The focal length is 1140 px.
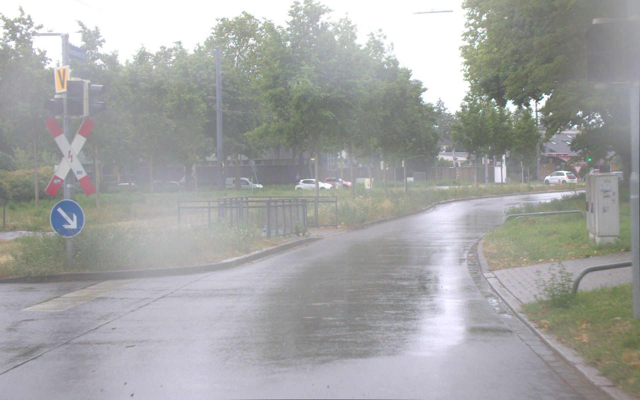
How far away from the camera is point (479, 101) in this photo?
2951 inches

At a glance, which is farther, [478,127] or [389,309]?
[478,127]

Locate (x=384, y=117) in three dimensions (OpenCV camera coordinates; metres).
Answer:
(2.57, -3.00, 43.95)

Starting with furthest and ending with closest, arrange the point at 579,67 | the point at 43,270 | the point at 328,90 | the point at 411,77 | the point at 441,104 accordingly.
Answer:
the point at 441,104 → the point at 411,77 → the point at 579,67 → the point at 328,90 → the point at 43,270

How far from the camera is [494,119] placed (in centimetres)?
7536

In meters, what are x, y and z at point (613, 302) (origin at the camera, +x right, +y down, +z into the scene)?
(3.10, 1.11, 11.98)

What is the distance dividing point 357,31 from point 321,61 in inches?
69.7

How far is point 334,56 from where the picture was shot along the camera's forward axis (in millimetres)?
36656

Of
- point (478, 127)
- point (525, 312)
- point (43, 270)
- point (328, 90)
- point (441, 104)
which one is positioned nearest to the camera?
point (525, 312)

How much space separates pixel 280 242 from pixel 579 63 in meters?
18.8

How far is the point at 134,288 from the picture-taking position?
59.3 ft

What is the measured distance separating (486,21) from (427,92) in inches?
502

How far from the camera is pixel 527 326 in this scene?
1184cm

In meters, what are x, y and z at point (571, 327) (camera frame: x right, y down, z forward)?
(2.43, 1.25, 10.93)

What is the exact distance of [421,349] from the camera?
33.5ft

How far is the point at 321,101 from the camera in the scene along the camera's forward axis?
35.6m

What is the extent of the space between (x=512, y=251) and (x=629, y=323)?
1106cm

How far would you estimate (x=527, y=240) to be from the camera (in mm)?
23522

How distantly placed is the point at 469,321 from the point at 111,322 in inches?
301

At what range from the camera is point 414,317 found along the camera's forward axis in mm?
12674

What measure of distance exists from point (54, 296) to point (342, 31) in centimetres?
2026

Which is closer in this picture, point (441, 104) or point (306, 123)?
point (306, 123)

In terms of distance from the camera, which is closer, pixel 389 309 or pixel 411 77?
pixel 389 309
